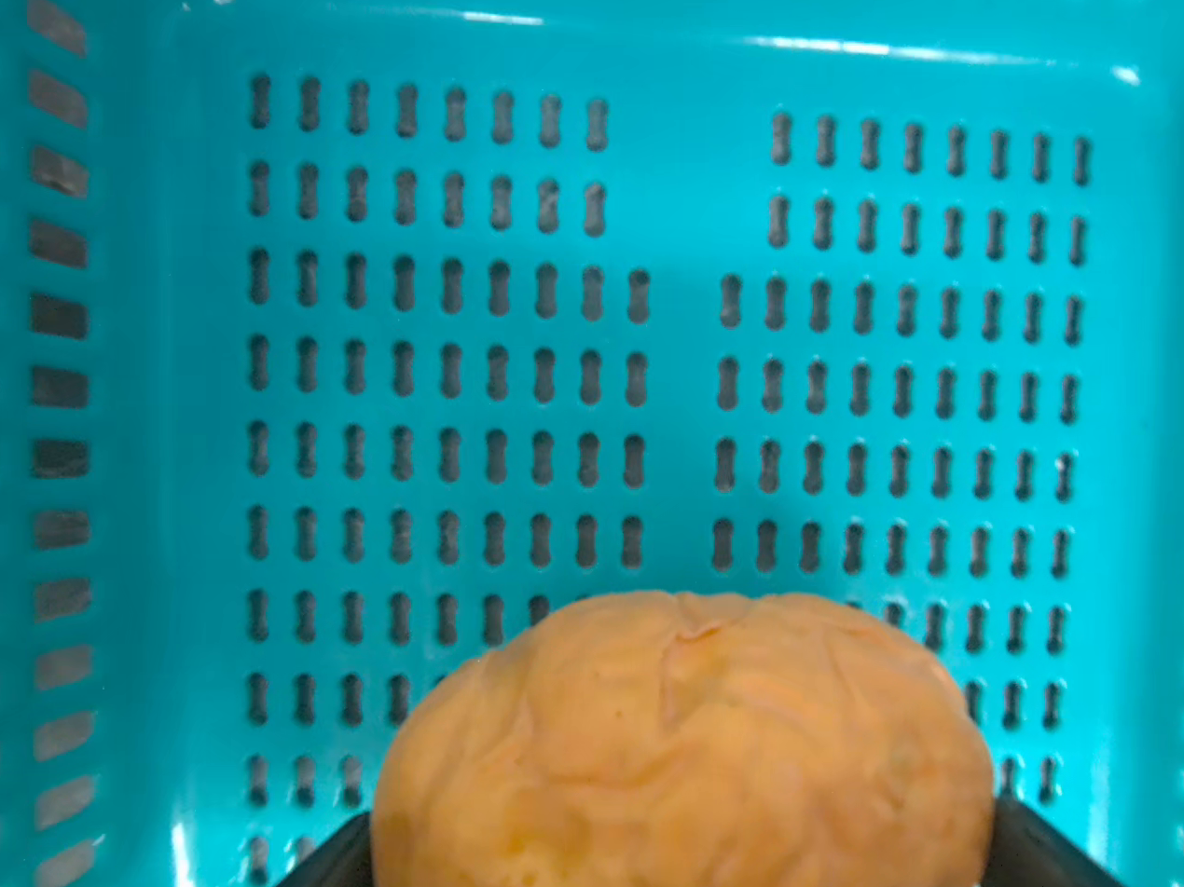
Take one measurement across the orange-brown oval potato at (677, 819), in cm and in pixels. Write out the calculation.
Real span ~ 8.3 cm
Endpoints: (373, 819), (991, 819)
Span in pixels = 991 - 373 = 618 px
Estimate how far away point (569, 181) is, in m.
0.12
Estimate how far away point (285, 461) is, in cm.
11.9
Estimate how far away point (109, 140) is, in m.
0.10
